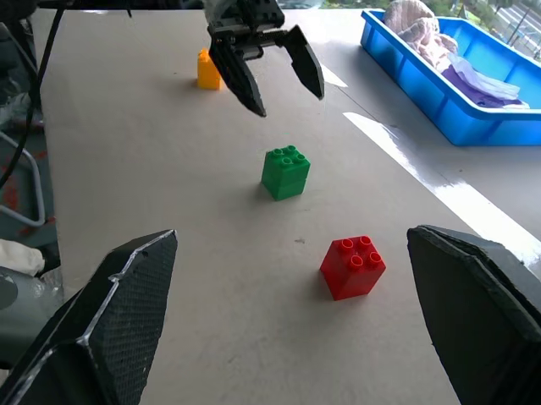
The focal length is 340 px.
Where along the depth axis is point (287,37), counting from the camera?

Looks like 309 millimeters.

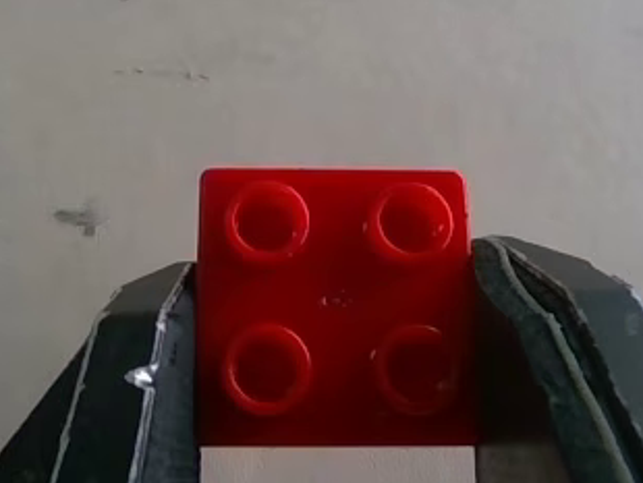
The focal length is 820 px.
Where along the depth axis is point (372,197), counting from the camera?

Looks like 88 millimeters.

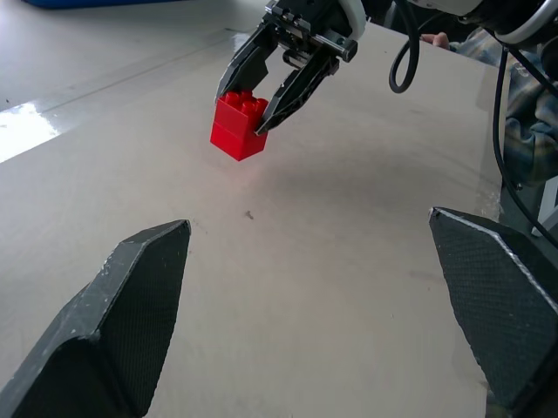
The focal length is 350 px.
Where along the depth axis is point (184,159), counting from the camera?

Looks like 271 millimeters.

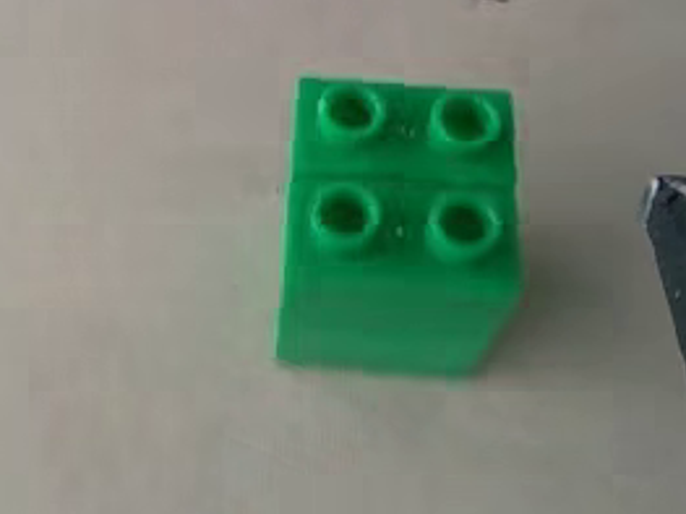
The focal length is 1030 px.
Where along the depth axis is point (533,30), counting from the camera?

Looks like 201 millimeters.

